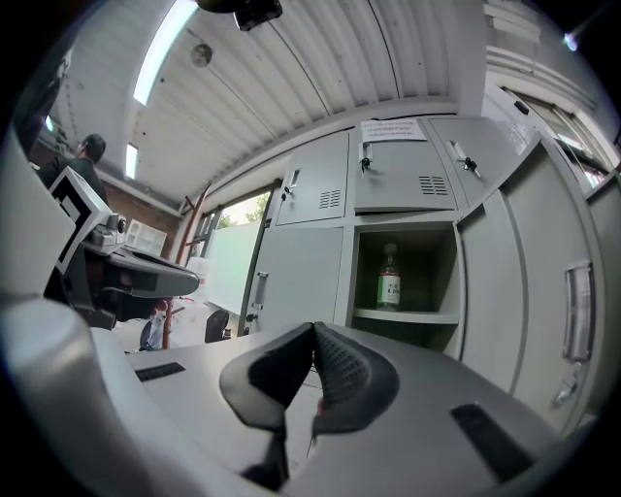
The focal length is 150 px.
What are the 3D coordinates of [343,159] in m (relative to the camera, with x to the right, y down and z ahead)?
(0.116, -0.330, 0.487)

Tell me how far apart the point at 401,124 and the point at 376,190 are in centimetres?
35.7

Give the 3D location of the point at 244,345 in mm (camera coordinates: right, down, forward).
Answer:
(-36, 51, 66)

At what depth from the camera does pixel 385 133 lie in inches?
16.06

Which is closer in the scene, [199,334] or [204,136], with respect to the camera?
[199,334]

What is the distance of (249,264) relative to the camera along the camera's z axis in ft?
6.05

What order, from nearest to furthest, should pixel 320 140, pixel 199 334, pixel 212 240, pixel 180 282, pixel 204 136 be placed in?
pixel 180 282 → pixel 320 140 → pixel 199 334 → pixel 204 136 → pixel 212 240

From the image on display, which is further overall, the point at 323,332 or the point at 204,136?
the point at 204,136

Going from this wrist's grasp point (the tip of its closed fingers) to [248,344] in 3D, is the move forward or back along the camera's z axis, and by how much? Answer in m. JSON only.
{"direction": "back", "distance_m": 0.038}

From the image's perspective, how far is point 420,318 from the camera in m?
0.28

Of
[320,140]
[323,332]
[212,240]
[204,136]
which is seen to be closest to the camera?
[323,332]

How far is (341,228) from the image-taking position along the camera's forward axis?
395mm

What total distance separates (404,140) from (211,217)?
12.711 feet

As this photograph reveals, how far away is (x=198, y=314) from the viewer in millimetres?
1227

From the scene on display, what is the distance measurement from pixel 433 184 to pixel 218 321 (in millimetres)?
2231

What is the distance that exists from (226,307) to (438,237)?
2.36m

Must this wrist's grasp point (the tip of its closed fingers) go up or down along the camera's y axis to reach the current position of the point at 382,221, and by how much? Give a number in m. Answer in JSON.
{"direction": "up", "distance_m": 0.123}

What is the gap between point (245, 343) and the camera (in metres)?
0.07

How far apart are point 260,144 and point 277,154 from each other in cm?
40.1

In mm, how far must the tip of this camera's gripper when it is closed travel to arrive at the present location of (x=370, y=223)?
322

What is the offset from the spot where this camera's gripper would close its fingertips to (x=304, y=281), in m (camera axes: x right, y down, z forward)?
(-0.014, 0.032, 0.273)

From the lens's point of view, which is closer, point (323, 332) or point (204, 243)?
point (323, 332)

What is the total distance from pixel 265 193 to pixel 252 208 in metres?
0.32

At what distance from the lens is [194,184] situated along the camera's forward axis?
266.1cm

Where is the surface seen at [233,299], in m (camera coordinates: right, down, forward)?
(-1.088, 0.688, 1.839)

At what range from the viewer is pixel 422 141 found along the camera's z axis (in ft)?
1.15

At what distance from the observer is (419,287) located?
493 mm
